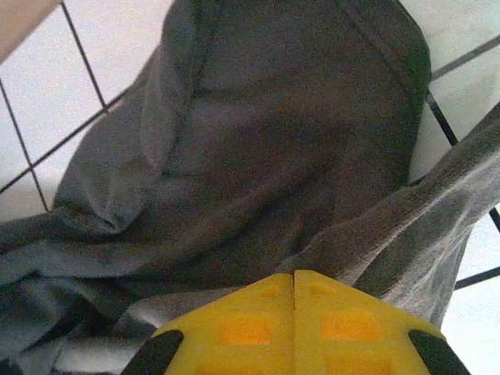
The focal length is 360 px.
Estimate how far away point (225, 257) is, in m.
0.224
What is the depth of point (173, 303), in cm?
22.0
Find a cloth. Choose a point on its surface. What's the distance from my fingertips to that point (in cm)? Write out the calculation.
Where the fingertips would meet: at (294, 293), depth ≈ 9.3 cm
Cloth: at (250, 159), depth ≈ 22.0 cm
Ahead = object depth - fingertip depth = 22.0 - 9.3 = 12.7 cm
Right of the fingertips ≈ -2.3 cm
Down from the fingertips ≈ -3.4 cm
Distance = √(ahead² + right² + down²) = √(12.7² + (-2.3)² + (-3.4)²) = 13.3 cm
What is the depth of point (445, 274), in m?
0.173
